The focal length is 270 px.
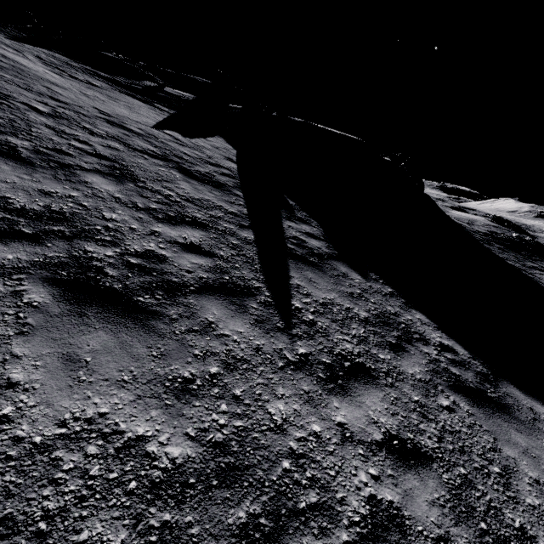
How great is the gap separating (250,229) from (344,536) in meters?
5.51

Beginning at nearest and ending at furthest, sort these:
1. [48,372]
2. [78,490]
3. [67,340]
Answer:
[78,490], [48,372], [67,340]

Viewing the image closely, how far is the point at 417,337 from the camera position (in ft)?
17.7

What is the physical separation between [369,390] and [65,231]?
4.78 m

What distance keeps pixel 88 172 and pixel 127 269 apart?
3376mm

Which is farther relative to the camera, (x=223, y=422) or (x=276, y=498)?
(x=223, y=422)

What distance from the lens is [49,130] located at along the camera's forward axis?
684 cm

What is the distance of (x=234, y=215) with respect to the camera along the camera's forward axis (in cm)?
693

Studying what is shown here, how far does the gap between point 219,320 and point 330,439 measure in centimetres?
188

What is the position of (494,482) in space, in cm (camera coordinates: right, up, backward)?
(261, -247, -319)

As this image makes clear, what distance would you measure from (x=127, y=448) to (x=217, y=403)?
2.67 feet

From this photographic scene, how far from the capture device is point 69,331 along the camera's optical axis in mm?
2688

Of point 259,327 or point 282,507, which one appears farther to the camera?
point 259,327

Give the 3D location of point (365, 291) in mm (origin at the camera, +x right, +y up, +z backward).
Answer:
(2161, -460, -6258)

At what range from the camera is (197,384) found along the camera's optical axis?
275 centimetres

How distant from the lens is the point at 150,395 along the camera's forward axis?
97.7 inches

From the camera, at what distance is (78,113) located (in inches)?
357

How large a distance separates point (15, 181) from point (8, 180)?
79 millimetres

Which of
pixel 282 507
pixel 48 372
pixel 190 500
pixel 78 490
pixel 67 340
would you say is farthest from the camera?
pixel 67 340

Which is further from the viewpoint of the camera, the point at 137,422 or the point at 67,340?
the point at 67,340

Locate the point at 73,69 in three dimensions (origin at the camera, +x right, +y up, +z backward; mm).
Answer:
(-12827, 13101, -17578)

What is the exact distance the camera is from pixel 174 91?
26.2m

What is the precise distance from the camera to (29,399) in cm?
210
